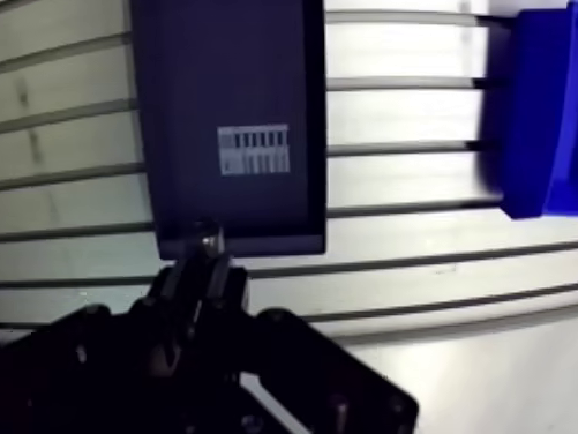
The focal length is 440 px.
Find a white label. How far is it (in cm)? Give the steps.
Location: (255, 143)
Edges: (219, 152), (288, 148)
Apparent size = √((288 - 219)² + (152 - 148)²) = 69 px
Actual size ≈ 5.0 cm
Distance = focal length × actual size / apparent size = 440 × 5.0 / 69 = 31.9 cm
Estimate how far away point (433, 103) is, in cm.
31.1
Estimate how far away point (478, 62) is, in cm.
29.6
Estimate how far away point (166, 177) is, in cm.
32.1
